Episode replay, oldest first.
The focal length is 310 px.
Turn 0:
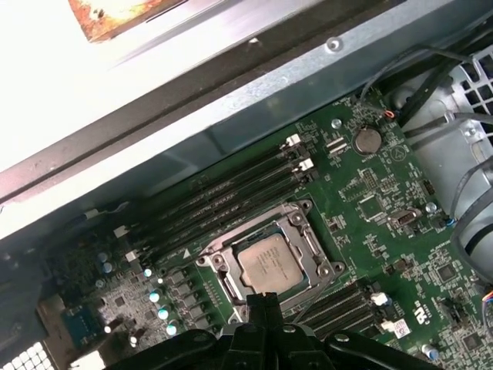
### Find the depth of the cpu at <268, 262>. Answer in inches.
Depth: 9.3 inches.

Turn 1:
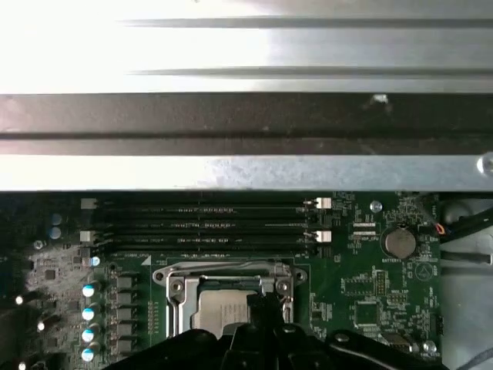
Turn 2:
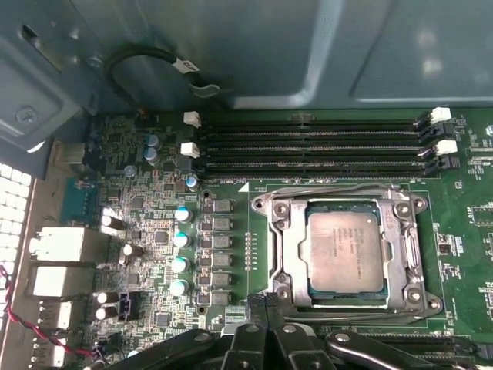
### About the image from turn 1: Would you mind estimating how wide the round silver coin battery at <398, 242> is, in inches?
Approximately 0.8 inches.

